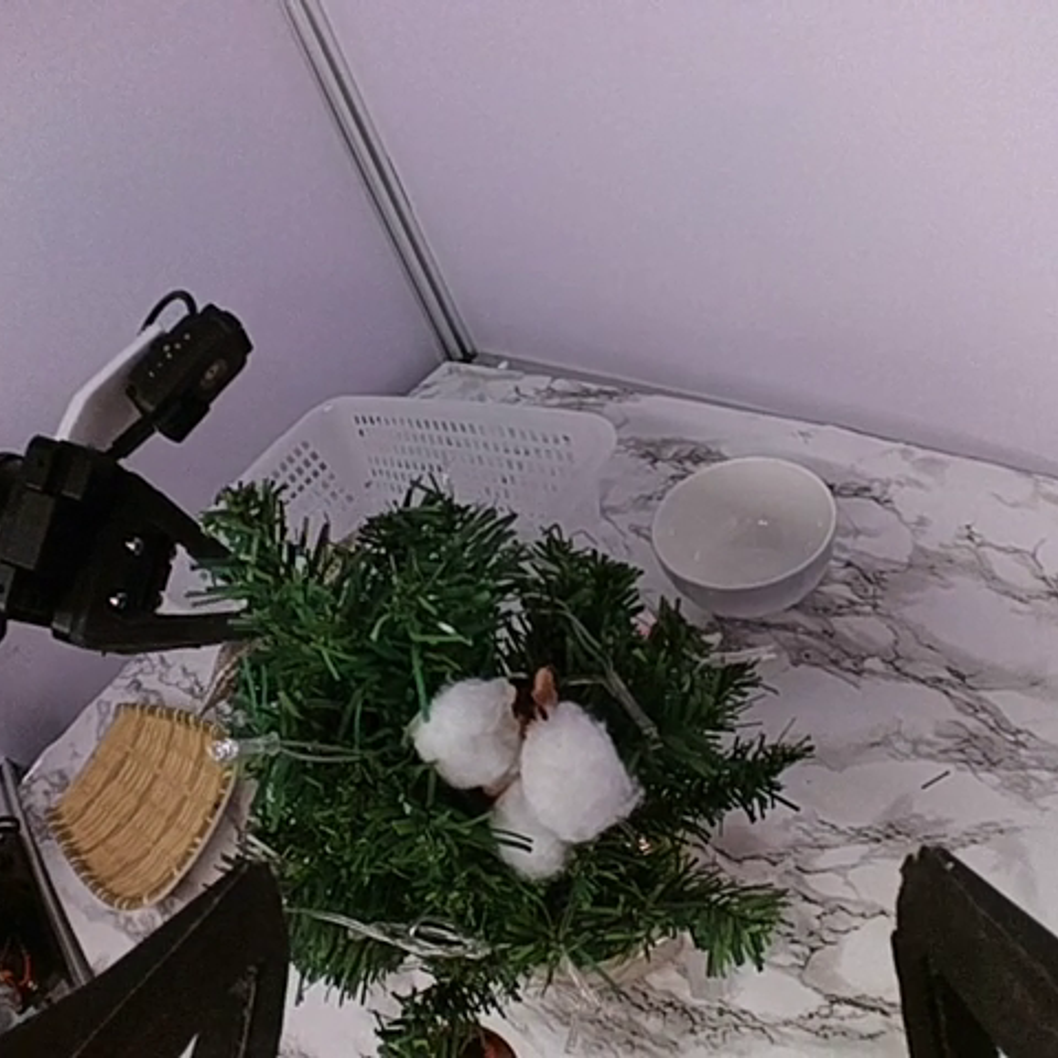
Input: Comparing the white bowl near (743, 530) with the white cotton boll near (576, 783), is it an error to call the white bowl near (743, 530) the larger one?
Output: No.
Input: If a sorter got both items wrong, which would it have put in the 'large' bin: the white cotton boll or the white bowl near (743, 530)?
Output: The white cotton boll.
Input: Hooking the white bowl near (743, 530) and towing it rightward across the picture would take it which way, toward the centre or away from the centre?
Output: Away from the centre.
